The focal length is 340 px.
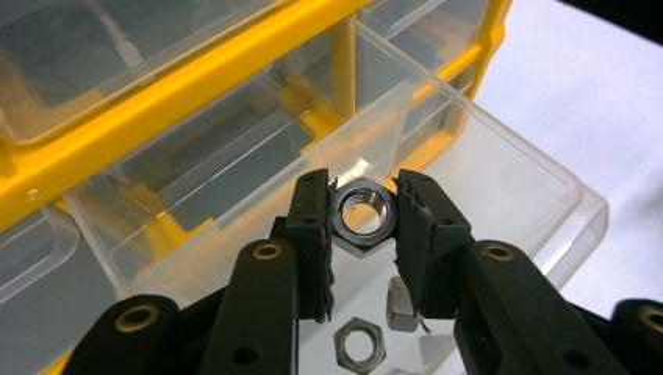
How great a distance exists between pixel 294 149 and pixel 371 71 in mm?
79

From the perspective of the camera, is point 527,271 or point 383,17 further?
point 383,17

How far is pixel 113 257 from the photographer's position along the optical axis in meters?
0.10

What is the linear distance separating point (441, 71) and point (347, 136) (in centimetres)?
14.1

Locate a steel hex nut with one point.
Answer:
[360, 213]

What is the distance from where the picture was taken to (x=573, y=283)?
27.1 centimetres

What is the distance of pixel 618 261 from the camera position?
27.6cm

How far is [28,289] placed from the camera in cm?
11.5

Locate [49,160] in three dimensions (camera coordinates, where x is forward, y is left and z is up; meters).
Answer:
(0.089, 0.075, 0.007)

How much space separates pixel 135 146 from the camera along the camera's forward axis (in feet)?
0.33

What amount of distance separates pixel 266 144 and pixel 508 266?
168 millimetres

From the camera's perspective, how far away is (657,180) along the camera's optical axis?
30.8 cm

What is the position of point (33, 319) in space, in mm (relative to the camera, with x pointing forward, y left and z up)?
(125, 110, -49)

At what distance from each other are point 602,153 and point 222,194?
35.0 cm

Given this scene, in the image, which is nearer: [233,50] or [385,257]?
[233,50]

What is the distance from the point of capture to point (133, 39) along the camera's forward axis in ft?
0.30

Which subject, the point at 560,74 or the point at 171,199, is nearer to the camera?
the point at 171,199

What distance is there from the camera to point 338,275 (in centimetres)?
28.3
